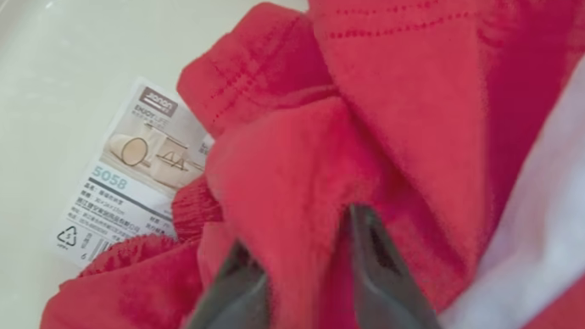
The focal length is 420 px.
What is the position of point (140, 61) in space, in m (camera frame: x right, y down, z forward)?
(-0.068, -0.046, 0.187)

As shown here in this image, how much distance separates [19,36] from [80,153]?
0.173ft

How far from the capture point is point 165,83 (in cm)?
18.9

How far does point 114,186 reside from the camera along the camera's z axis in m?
0.18

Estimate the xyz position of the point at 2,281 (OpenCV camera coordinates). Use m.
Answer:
(-0.122, 0.049, 0.168)

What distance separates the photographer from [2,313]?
0.547ft

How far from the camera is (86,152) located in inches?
7.10

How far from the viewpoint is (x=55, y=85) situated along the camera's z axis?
0.587ft

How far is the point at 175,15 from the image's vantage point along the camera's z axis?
0.19 metres

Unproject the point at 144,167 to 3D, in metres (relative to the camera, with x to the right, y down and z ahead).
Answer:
(-0.066, 0.001, 0.185)

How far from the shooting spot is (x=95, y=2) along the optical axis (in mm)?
182

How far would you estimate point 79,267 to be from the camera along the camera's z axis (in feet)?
0.58

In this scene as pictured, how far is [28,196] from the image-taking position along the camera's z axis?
0.17 metres
